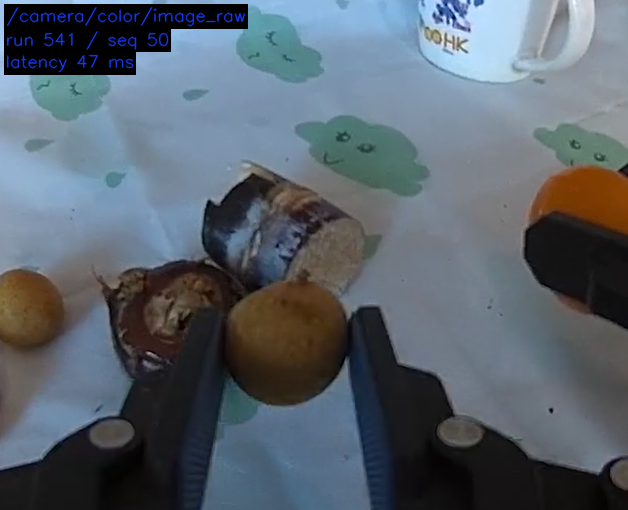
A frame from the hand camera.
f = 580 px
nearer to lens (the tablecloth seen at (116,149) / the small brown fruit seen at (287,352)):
small brown fruit
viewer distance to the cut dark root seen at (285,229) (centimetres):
16.6
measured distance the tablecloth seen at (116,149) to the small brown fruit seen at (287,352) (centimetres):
16.7
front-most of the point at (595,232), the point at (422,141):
point at (595,232)
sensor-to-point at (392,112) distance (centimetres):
27.2
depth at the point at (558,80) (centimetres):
30.6
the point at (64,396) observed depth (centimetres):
15.9
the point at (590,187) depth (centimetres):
13.3
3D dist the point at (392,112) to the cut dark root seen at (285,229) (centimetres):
13.1
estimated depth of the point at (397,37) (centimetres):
33.8
